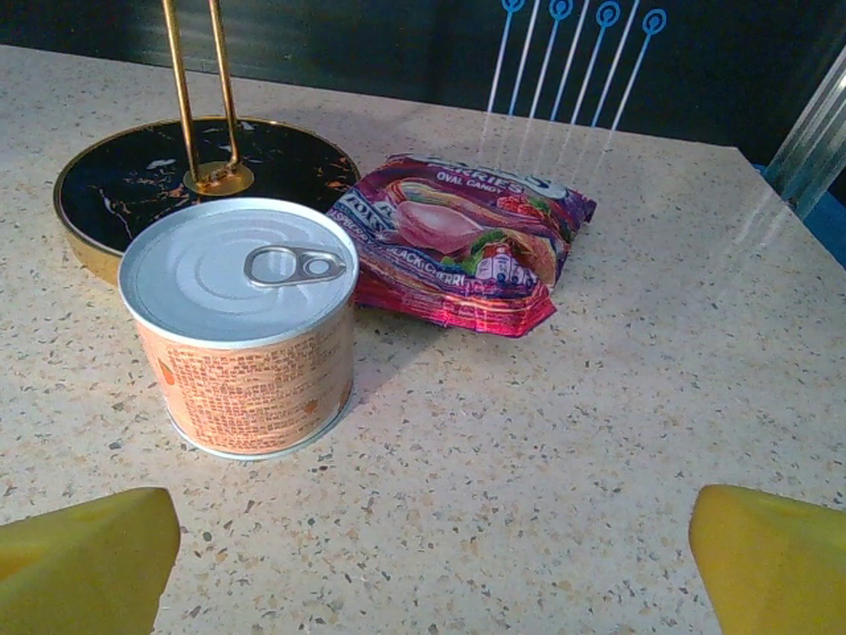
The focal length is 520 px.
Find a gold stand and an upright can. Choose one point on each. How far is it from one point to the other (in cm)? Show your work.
Gold stand: at (132, 179), depth ≈ 26.8 cm
Upright can: at (245, 324), depth ≈ 15.1 cm
Offset across the image ≈ 12.5 cm
Depth offset = 26.8 - 15.1 = 11.7 cm
Straight-line distance = √(offset across the image² + depth offset²) = √(12.5² + 11.7²) = 17.1 cm
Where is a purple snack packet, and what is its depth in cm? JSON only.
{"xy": [461, 245], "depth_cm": 24.0}
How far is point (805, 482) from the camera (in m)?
0.21
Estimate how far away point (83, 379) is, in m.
0.20
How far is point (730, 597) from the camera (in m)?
0.08
